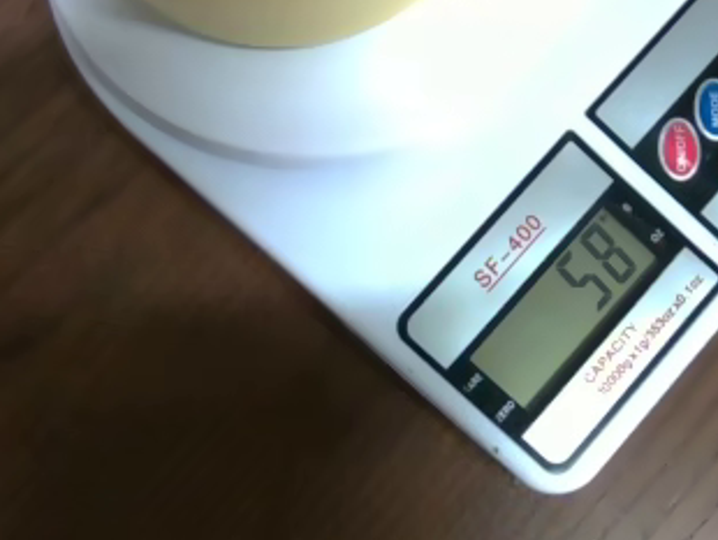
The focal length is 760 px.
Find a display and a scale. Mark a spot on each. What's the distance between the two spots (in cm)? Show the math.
Display: at (601, 263), depth ≈ 18.8 cm
Scale: at (529, 170), depth ≈ 18.8 cm
Difference in the image plane ≈ 2.9 cm
Depth difference = 18.8 - 18.8 = 0.0 cm
Distance = √(difference in the image plane² + depth difference²) = √(2.9² + 0.0²) = 2.9 cm
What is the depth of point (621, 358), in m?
0.187
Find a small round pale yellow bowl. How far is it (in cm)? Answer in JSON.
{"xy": [302, 5], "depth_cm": 14.4}
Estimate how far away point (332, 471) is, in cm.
19.9
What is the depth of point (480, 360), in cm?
18.4
